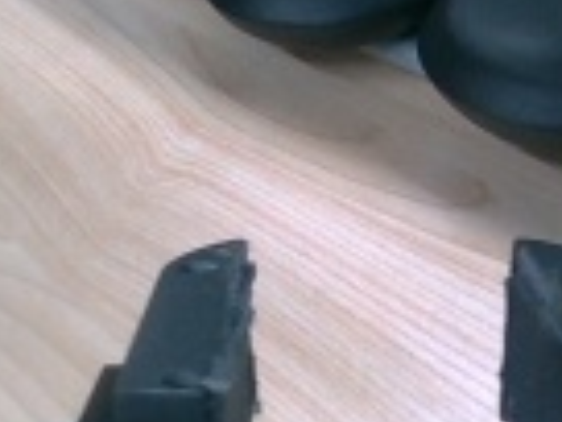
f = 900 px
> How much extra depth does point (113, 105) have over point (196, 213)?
4.4 cm
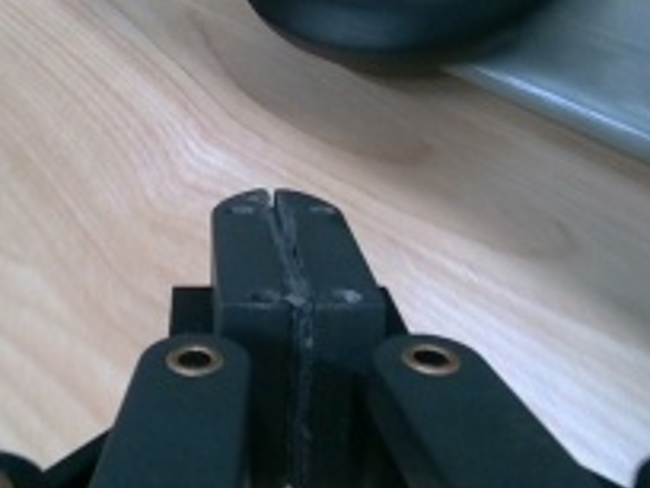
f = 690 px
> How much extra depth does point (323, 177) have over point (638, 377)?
3.4 cm
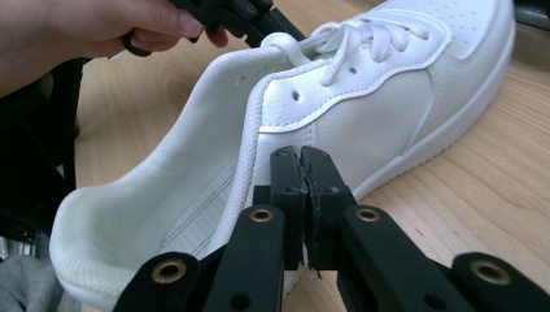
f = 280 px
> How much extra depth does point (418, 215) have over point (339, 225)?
8.2 cm
